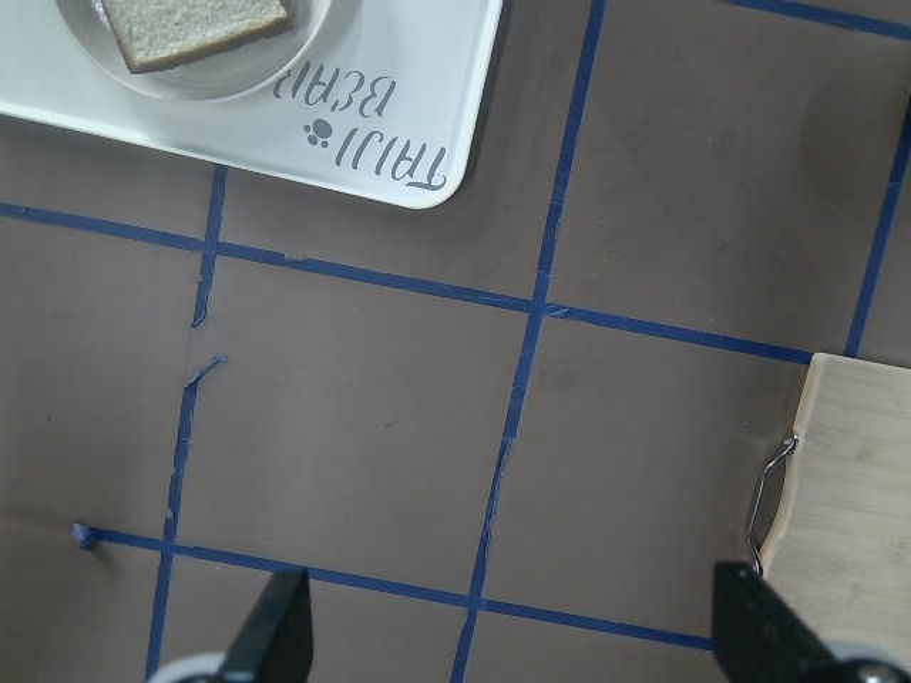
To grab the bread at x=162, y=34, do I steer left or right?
left

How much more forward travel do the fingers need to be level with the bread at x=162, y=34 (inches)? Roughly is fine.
12 inches

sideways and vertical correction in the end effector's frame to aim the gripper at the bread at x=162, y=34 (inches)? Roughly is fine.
8 inches to the left and 9 inches up

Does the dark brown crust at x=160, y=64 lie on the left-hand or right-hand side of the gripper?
left

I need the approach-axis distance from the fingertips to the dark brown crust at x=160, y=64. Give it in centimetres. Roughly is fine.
31 centimetres

